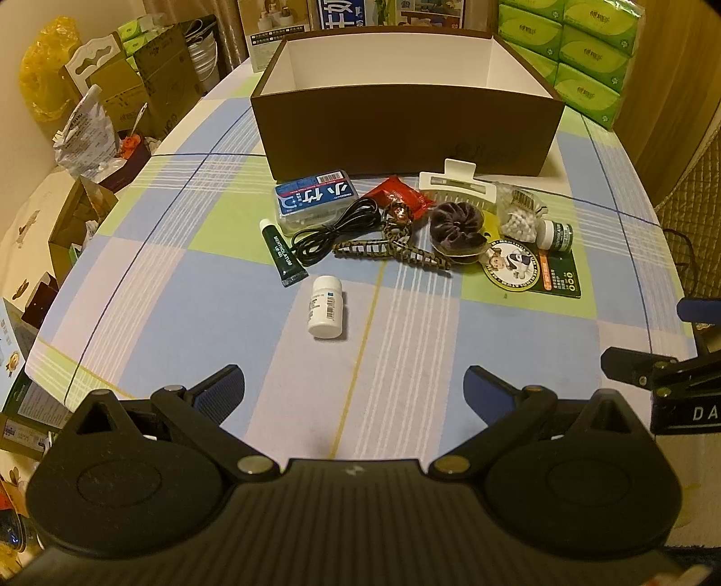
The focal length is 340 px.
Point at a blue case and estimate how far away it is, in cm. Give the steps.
Location: (315, 195)
Endpoints: (278, 212), (354, 187)
Apparent size = √((354 − 278)² + (212 − 187)²) = 80 px
Actual size ≈ 8.3 cm
Depth = focal length × actual size ÷ apparent size = 340 × 8.3 ÷ 80 = 35.3 cm
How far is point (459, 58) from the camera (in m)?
0.502
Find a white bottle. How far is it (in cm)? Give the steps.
Location: (327, 313)
Endpoints: (324, 339), (327, 275)
Apparent size = √((327 − 324)² + (339 − 275)²) = 64 px
Actual size ≈ 5.7 cm
Depth = focal length × actual size ÷ apparent size = 340 × 5.7 ÷ 64 = 30.3 cm
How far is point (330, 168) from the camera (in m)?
0.390
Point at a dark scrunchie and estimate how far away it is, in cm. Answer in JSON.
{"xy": [455, 227], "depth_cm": 30.5}
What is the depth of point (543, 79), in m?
0.334
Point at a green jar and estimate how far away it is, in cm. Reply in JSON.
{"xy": [556, 235], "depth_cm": 31.2}
